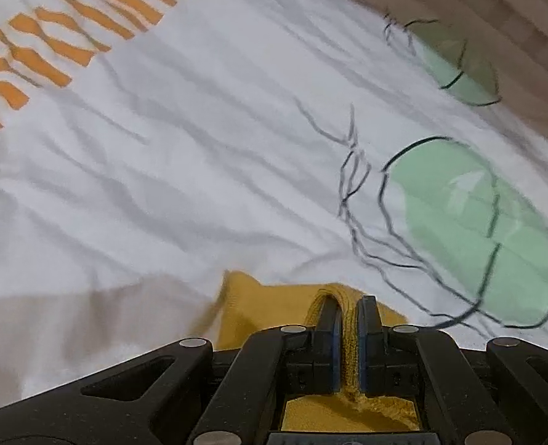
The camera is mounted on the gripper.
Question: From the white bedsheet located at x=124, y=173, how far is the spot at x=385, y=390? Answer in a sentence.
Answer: My estimate is 21.8 cm.

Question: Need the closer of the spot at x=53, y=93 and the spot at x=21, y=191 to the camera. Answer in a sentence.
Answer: The spot at x=21, y=191 is the nearer one.

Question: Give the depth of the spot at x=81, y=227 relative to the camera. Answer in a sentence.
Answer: That's 23.1 cm.

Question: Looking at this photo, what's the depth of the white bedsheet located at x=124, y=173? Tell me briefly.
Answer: 27.0 cm or so.

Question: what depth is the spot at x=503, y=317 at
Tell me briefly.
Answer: Around 36.5 cm.

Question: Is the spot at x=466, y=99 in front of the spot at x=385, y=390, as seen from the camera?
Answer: No.

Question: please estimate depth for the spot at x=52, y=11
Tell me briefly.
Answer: Somewhere near 34.4 cm.

